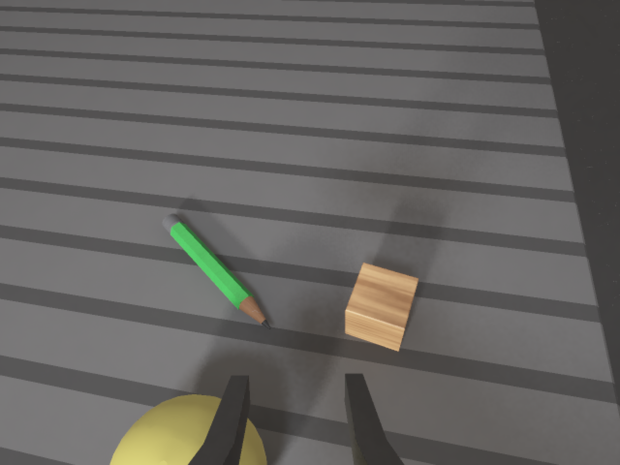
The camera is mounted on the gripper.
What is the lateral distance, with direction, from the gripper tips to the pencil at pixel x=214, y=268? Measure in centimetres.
left 4.6 centimetres
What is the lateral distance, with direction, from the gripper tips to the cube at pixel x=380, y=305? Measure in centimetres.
right 3.7 centimetres
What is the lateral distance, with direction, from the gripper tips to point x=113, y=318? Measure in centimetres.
left 10.0 centimetres
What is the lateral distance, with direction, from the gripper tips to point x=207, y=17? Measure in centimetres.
left 9.0 centimetres
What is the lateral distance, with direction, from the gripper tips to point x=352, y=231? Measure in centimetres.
right 3.1 centimetres
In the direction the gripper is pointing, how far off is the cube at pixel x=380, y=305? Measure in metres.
0.067 metres
